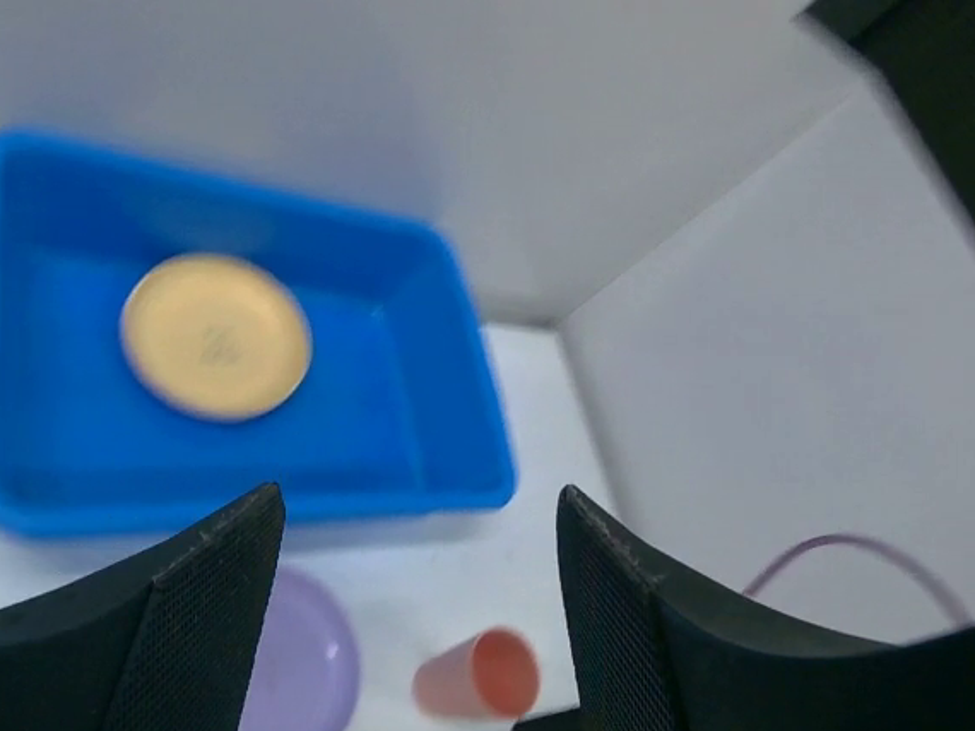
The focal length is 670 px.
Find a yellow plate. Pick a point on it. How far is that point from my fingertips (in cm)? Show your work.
Where the fingertips would meet: at (415, 492), depth ≈ 14.9 cm
Yellow plate: at (216, 334), depth ≈ 76.1 cm
Ahead = object depth - fingertip depth = 76.1 - 14.9 = 61.2 cm
Right of the fingertips ≈ -25.1 cm
Down from the fingertips ≈ -11.0 cm
Straight-line distance = √(ahead² + right² + down²) = √(61.2² + (-25.1)² + (-11.0)²) = 67.1 cm
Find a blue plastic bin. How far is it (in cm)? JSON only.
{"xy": [392, 428], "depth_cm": 85.9}
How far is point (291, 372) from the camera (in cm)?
77.5
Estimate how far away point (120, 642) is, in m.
0.076
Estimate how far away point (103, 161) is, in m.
0.625
